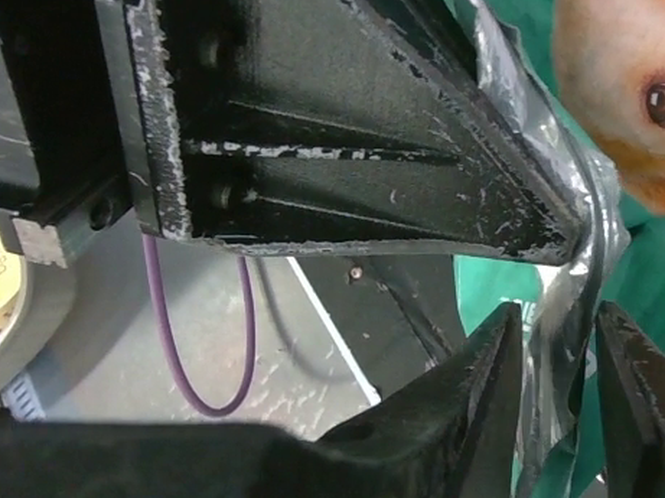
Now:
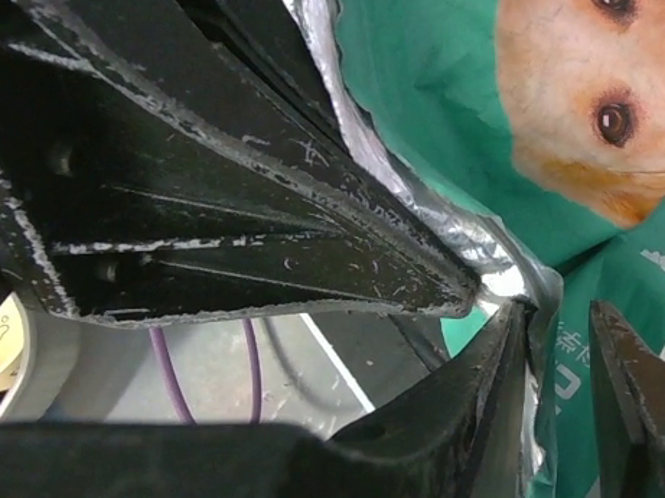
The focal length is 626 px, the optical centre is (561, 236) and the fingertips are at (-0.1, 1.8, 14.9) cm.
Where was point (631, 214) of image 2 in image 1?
out of view
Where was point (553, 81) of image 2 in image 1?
[606, 53]
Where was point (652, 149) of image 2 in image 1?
out of view
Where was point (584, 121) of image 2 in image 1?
[633, 97]
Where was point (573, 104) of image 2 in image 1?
[623, 78]
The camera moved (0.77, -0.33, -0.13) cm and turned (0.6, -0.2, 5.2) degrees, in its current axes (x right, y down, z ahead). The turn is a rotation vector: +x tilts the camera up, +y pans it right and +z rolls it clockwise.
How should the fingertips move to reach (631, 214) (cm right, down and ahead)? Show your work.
In image 1: out of view, so can't triangulate
Depth ≈ 19.1 cm
Right of the camera = (x - centre x) × depth / focal length = (631 - 561) × 19.1 / 626 = 2.1 cm
Down from the camera = (y - centre y) × depth / focal length = (214 - 236) × 19.1 / 626 = -0.7 cm
From the fingertips = (right, down, depth) - fingertips = (2.1, -0.7, 19.1) - (-0.1, 1.8, 14.9) = (2.2, -2.5, 4.2) cm
Between the fingers? no
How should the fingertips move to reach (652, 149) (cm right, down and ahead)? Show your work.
In image 1: out of view, so can't triangulate
Depth ≈ 17.8 cm
Right of the camera = (x - centre x) × depth / focal length = (652 - 561) × 17.8 / 626 = 2.6 cm
Down from the camera = (y - centre y) × depth / focal length = (149 - 236) × 17.8 / 626 = -2.5 cm
From the fingertips = (right, down, depth) - fingertips = (2.6, -2.5, 17.8) - (-0.1, 1.8, 14.9) = (2.7, -4.3, 2.9) cm
Between the fingers? no
